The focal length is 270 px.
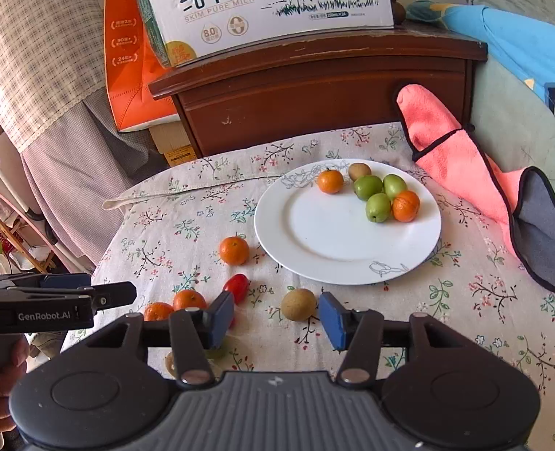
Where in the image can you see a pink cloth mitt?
[472,174]

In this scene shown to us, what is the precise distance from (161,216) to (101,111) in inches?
12.09

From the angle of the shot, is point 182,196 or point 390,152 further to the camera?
point 182,196

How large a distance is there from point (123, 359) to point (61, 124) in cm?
59.5

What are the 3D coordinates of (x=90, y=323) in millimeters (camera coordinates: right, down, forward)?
(-120, 62, 135)

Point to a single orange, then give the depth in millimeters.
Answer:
(234,250), 265 millimeters

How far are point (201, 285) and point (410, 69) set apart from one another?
38.2cm

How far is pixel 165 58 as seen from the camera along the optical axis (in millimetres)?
350

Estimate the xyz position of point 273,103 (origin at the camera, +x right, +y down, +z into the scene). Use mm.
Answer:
(-6, -171, 355)

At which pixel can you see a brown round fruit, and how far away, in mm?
(299, 304), 203 mm

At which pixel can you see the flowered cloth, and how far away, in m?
(191, 222), 0.347 m

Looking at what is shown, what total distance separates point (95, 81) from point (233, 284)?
20.76 inches

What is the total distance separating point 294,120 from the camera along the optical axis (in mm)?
372

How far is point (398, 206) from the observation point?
25.6 cm

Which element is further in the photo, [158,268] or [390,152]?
[390,152]

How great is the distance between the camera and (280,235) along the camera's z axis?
0.277 m

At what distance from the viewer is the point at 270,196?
0.326 m

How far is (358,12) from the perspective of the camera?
283 mm

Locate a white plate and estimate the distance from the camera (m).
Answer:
(337, 244), 0.264 m

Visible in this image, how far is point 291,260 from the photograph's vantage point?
24.7cm

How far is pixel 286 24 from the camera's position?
0.307 metres

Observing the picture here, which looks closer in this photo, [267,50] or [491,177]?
[491,177]
